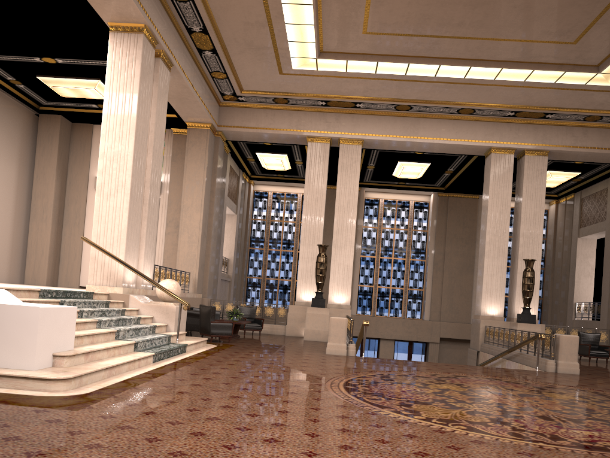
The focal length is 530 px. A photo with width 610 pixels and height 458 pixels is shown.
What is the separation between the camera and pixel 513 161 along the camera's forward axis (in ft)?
55.2

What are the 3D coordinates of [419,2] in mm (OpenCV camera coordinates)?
(2376, -4652, 11503)

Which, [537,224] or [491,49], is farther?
[537,224]

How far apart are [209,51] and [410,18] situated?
200 inches

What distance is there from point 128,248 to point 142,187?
141 cm

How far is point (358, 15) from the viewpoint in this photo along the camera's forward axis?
1220 cm

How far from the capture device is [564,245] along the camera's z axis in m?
22.1

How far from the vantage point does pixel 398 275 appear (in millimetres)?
23787

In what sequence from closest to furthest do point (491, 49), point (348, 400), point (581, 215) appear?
point (348, 400), point (491, 49), point (581, 215)

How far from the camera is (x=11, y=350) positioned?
539 cm

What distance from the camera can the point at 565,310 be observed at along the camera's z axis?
21.3 m

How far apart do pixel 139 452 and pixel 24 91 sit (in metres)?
15.2

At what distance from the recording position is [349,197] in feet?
55.5

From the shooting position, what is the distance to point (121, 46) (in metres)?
11.0

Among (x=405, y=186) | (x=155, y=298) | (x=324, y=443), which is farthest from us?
(x=405, y=186)

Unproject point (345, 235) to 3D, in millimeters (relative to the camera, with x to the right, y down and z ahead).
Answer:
(1288, 216, 16761)

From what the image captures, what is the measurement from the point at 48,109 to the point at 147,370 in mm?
12978

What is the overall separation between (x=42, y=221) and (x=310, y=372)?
1220 cm

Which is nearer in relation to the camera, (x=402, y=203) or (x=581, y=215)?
(x=581, y=215)

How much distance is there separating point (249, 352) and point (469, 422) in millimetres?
5771

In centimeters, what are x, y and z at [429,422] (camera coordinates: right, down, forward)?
(122, 188, 497)

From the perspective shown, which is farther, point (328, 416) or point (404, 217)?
point (404, 217)

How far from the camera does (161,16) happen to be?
1177 centimetres
